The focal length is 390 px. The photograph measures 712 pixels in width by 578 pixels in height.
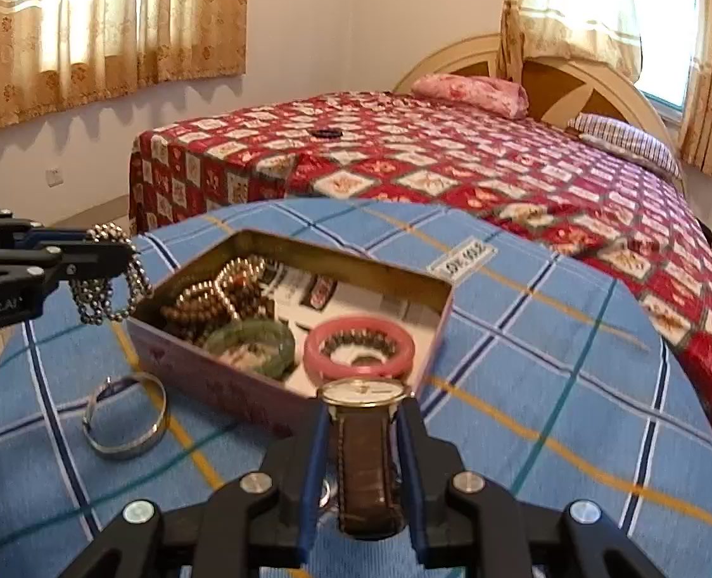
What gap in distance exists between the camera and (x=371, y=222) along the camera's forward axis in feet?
1.458

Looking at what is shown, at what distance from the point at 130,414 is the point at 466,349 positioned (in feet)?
0.821

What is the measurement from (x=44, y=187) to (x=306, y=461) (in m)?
2.109

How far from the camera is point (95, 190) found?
65.63 inches

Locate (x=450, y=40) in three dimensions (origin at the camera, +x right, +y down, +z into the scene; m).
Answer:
(0.605, -1.622, 2.089)

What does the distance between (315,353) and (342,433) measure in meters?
0.155

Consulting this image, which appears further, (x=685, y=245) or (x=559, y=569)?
(x=685, y=245)

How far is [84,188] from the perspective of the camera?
161.2 centimetres

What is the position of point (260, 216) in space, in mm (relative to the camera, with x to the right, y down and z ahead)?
(-112, -87, 445)

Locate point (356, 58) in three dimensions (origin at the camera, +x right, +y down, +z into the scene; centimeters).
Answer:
(0.5, -174.0, 255.6)

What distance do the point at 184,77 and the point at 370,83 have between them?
4.585 ft

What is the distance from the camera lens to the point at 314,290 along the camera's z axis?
33.8 centimetres

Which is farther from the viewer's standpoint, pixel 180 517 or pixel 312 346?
pixel 312 346

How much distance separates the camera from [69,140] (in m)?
1.422

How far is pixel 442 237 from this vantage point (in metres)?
0.432

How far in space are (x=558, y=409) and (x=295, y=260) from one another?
24.8 centimetres

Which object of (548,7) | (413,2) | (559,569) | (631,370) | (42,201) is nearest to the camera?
(559,569)

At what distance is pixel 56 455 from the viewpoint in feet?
0.552

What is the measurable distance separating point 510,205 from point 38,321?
60.8 centimetres

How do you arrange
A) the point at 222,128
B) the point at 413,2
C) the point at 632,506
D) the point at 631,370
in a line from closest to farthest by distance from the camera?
the point at 632,506 < the point at 631,370 < the point at 222,128 < the point at 413,2

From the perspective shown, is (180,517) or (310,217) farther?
(310,217)

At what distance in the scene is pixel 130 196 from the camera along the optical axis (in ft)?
3.851

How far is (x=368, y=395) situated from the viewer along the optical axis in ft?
0.404
